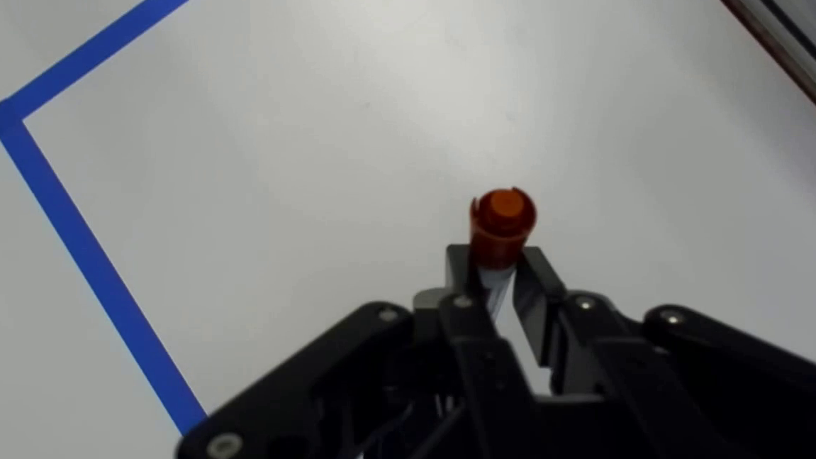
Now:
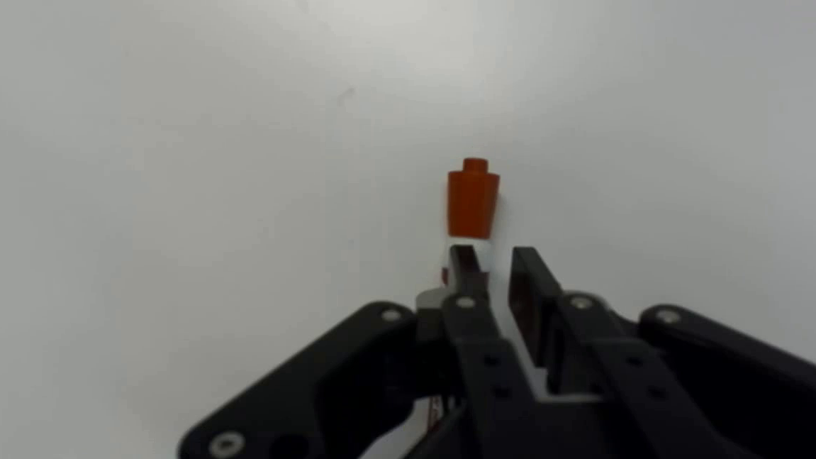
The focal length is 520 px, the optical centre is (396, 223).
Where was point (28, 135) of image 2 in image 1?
[213, 99]
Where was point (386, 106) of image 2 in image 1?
[384, 121]
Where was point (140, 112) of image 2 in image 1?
[267, 99]
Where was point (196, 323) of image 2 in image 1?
[268, 205]
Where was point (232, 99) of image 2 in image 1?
[312, 102]
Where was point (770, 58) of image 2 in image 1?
[575, 137]
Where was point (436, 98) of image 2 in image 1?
[409, 122]
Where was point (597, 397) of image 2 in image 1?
on the gripper
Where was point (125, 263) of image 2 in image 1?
[242, 168]
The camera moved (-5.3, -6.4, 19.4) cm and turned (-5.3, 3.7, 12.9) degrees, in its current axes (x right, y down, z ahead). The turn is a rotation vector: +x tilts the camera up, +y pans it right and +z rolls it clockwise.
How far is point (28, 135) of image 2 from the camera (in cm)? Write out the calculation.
Match in image 1: (213, 99)
Lens distortion: small
With the camera's turn undone = (213, 99) rotated by (5.3, -3.7, -12.9) degrees = (140, 94)
Parallax in x = 140 − 28 = 112 px
Pixels from centre = 140 − 396 = -256 px
Depth = (focal length × move right − pixels from centre × move ahead) / parallax = (520 × (-5.3) − (-256) × 19.4) / 112 = (-2756 − (-4966.4)) / 112 = 2210.4 / 112 = 19.7 cm
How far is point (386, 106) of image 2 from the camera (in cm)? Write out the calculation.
Match in image 1: (384, 121)
Lens distortion: small
With the camera's turn undone = (384, 121) rotated by (5.3, -3.7, -12.9) degrees = (321, 79)
Parallax in x = 321 − 386 = -65 px
Pixels from centre = 321 − 396 = -75 px
Depth = (focal length × move right − pixels from centre × move ahead) / parallax = (520 × (-5.3) − (-75) × 19.4) / (-65) = (-2756 − (-1455)) / (-65) = -1301 / (-65) = 20.0 cm
